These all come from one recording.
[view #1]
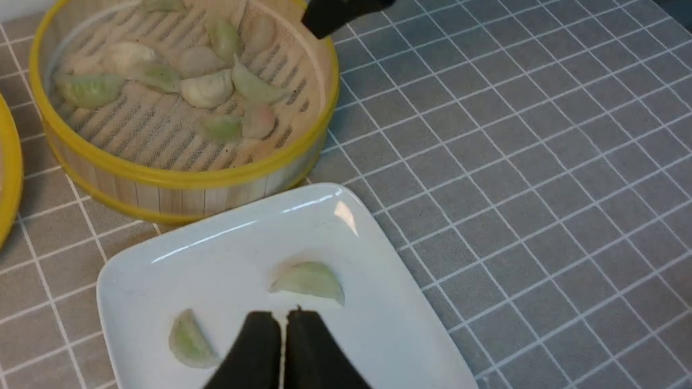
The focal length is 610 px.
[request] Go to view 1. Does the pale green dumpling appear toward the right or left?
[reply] Left.
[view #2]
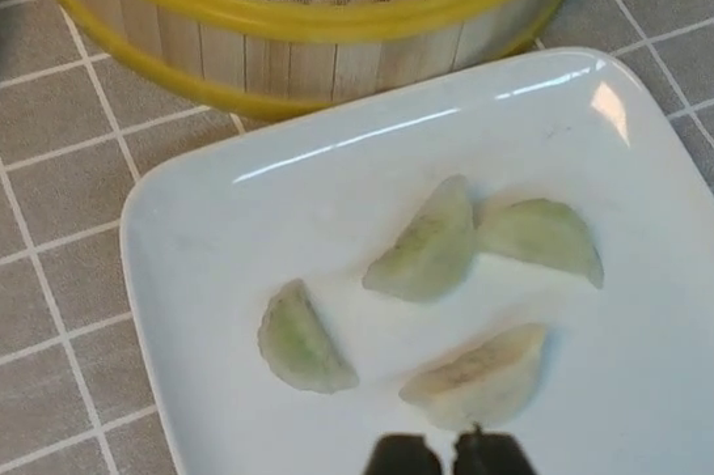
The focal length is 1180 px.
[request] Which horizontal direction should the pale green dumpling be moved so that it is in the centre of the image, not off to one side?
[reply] Left.
